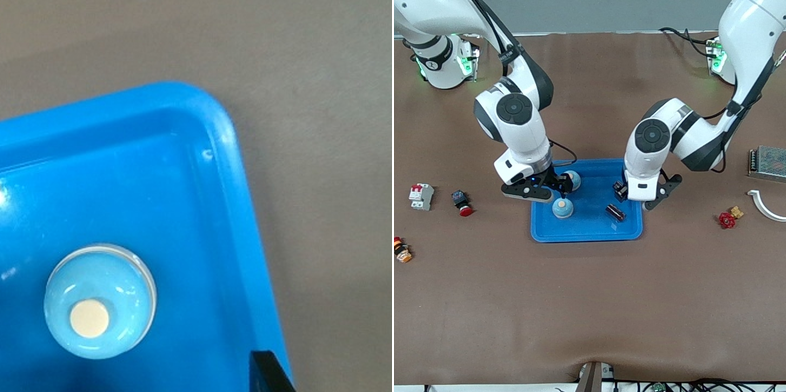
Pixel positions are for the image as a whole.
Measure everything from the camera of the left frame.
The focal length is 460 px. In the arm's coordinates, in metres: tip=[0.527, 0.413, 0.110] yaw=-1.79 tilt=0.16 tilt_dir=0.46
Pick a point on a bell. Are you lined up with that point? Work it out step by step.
Bell: pixel (99, 300)
Where the gripper would land: (138, 311)
Offset right in the image ≈ -0.019 m
Offset up in the image ≈ 0.007 m
Image right, in the arm's axes = (cos(yaw), sin(yaw)) = (cos(-1.79), sin(-1.79)) = (-0.217, -0.976)
Image up, in the arm's axes = (-sin(yaw), cos(yaw)) = (0.976, -0.217)
Move = offset right × image right + offset up × image up = -0.019 × (-0.217, -0.976) + 0.007 × (0.976, -0.217) = (0.011, 0.017) m
Target = tip + move = (0.527, 0.413) + (0.011, 0.017) = (0.538, 0.430) m
Distance to move = √(0.011² + 0.017²) = 0.02025 m
Lined up (within 0.02 m)? 0.02025 ≥ 0.02, so no
